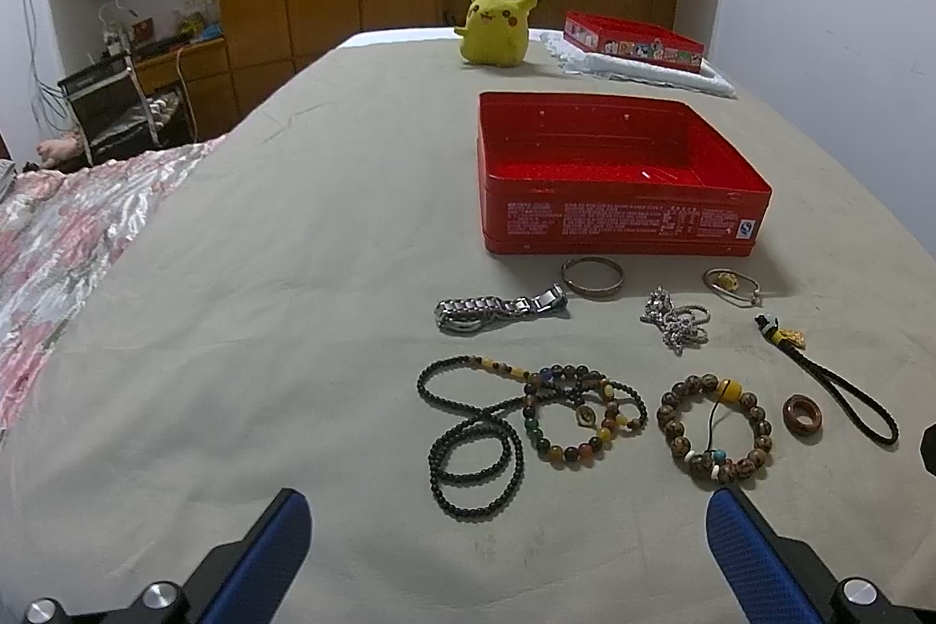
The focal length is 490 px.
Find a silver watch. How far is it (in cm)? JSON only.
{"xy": [457, 315], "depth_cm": 32.3}
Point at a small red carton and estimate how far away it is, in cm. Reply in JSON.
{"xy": [612, 37], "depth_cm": 79.6}
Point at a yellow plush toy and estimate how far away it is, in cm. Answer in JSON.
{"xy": [492, 37], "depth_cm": 76.4}
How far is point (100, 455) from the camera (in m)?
0.239
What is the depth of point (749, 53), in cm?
166.5
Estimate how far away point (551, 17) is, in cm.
240.9
